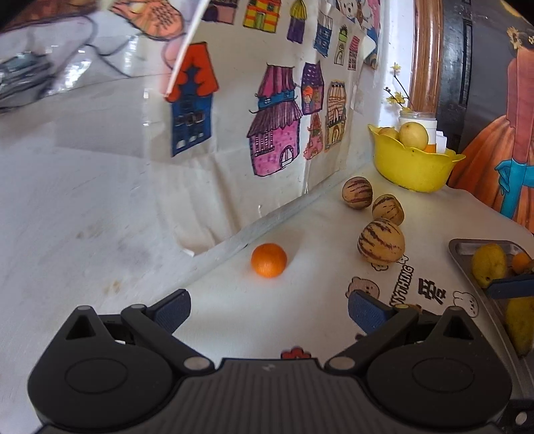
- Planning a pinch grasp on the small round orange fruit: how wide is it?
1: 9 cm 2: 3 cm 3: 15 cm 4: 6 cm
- 2
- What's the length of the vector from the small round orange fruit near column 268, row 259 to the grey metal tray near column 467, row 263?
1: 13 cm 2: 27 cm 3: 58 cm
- 2
